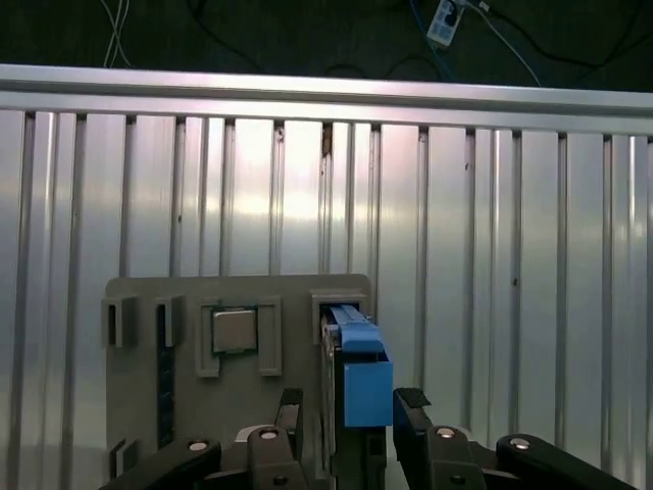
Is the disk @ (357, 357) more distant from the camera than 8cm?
yes

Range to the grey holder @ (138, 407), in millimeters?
about 311mm

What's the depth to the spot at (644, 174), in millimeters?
about 343mm

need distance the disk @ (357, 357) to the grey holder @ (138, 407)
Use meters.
about 0.225m

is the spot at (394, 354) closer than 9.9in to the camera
no

